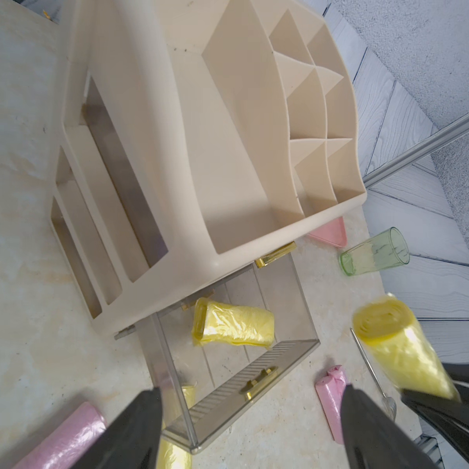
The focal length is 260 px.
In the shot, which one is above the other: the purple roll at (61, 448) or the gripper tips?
the gripper tips

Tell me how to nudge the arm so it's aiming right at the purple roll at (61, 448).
16.5 cm to the left / 16.9 cm down

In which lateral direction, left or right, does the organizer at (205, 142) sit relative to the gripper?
left

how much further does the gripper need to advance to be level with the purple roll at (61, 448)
around 7.2 cm

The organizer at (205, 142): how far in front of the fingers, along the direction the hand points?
around 12.1 cm

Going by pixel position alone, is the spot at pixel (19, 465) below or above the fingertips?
below

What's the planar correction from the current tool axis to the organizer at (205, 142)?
2.5 cm to the left / 6.8 cm up

